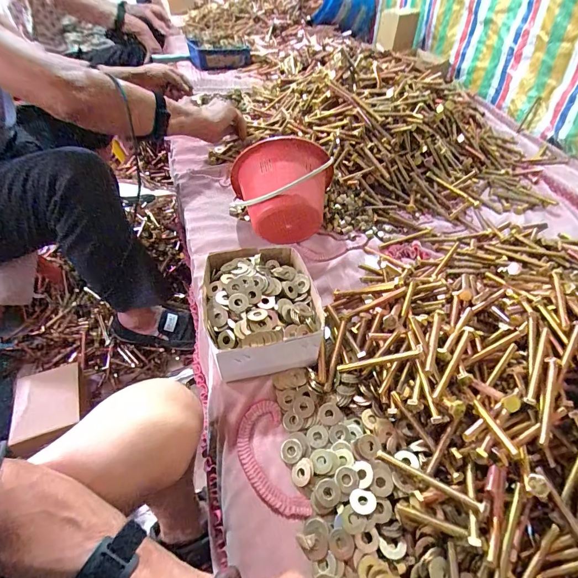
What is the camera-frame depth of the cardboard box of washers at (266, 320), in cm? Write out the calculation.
Edge pixels: (263, 248), (263, 376)
Real size parallel to the image plane ≈ 17.5 cm
Apparent size = 376 - 248 = 128 px
Focal length ≈ 350 px
Depth = focal length · real size / apparent size = 350 · 17.5 / 128 = 47.9 cm
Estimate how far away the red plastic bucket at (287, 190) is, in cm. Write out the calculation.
Edge pixels: (281, 136), (281, 245)
Real size parallel to the image plane ≈ 18.5 cm
Apparent size = 245 - 136 = 109 px
Depth = focal length · real size / apparent size = 350 · 18.5 / 109 = 59.4 cm
